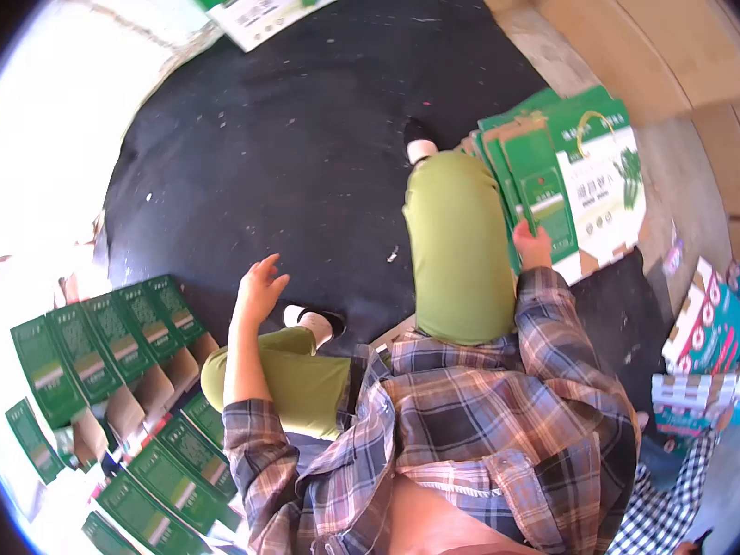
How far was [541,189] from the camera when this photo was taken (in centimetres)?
55.7

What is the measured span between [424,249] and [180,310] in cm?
84.8

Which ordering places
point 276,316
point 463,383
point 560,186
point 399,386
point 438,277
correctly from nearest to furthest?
point 463,383 → point 399,386 → point 438,277 → point 560,186 → point 276,316

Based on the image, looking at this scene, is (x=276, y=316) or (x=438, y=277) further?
(x=276, y=316)

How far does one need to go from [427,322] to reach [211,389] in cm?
37.6

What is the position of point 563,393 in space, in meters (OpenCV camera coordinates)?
(0.172, 0.105, 0.195)

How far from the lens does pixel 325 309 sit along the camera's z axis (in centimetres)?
77.6

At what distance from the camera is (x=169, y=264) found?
846 mm

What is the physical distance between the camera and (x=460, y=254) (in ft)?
1.109

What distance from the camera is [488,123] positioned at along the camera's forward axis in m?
0.544

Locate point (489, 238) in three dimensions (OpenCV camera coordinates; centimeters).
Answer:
(14.5, -4.8, 32.2)

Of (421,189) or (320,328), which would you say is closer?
(421,189)

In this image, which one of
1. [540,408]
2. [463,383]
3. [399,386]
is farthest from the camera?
[399,386]

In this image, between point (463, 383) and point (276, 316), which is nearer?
point (463, 383)

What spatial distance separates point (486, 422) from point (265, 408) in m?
0.302

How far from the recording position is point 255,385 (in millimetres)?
362

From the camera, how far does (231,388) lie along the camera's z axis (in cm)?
35.8

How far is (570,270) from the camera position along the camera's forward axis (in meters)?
0.623

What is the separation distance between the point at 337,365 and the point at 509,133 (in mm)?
604

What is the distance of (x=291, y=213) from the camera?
76.3 cm

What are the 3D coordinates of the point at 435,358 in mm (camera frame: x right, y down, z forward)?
(91, 115, 381)

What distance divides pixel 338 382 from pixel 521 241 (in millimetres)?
463

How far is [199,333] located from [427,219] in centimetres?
87.2
